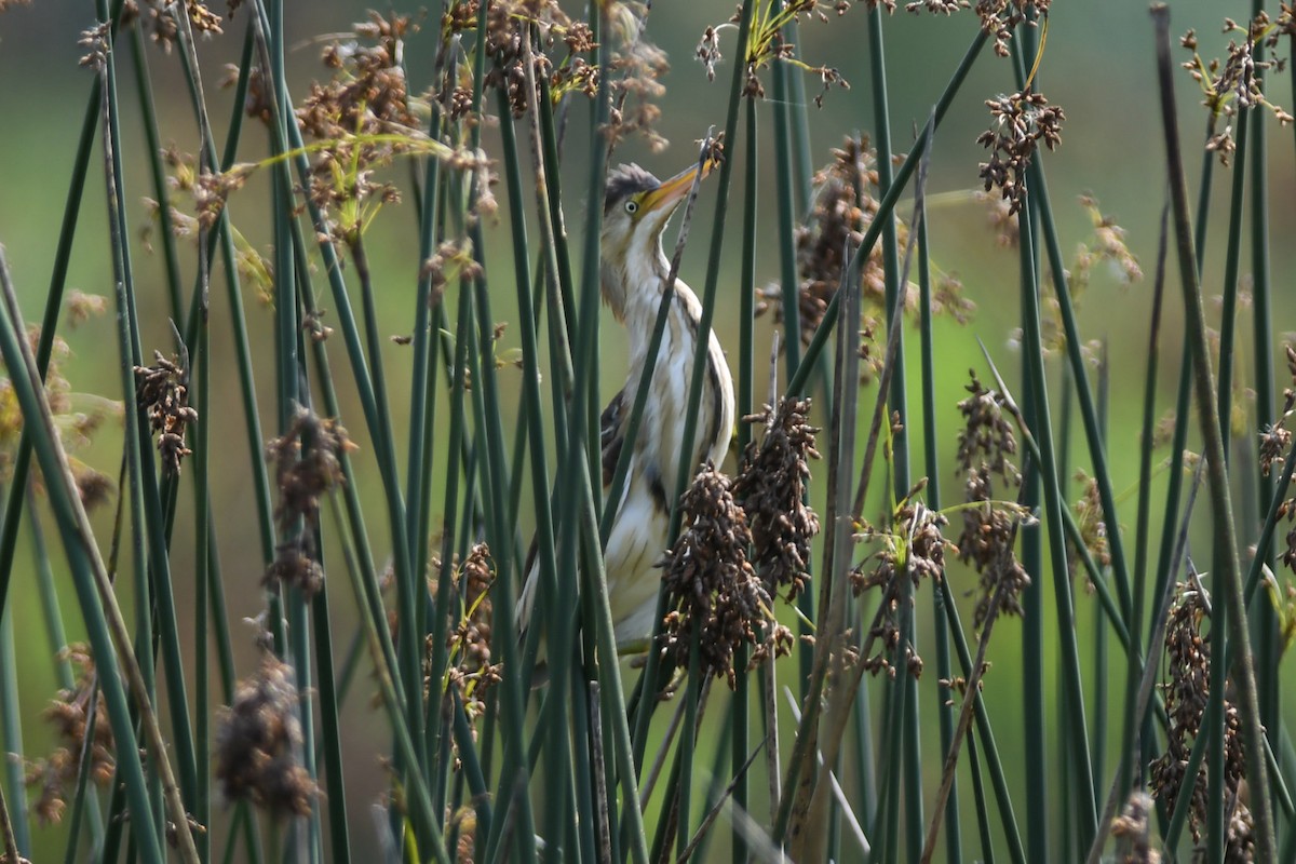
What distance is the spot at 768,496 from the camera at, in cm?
The camera is 109.9cm from the spot at 768,496.
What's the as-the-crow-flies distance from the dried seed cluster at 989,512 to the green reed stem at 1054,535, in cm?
Straight line: 6.1cm.
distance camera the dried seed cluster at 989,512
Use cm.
Roughly 120.6cm.
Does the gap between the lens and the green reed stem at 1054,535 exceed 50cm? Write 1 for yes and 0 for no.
1
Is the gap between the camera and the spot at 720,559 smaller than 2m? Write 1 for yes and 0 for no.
1
